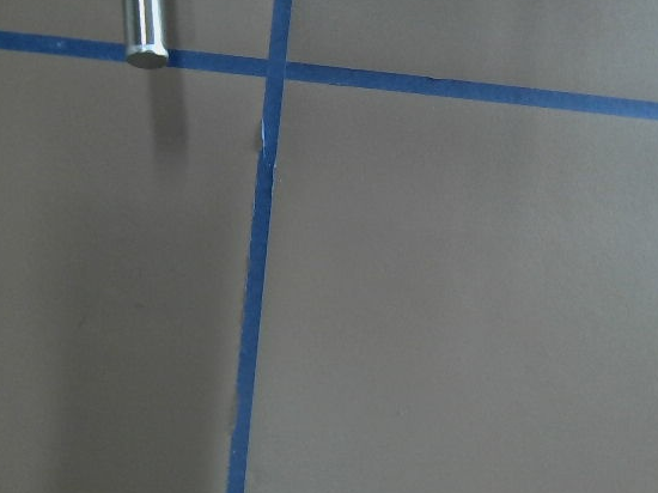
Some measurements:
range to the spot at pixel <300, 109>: 30.6 cm
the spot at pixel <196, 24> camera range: 30.4 cm
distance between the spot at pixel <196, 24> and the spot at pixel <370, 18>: 9.5 cm
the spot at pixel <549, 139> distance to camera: 30.9 cm
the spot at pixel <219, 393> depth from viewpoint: 31.0 cm
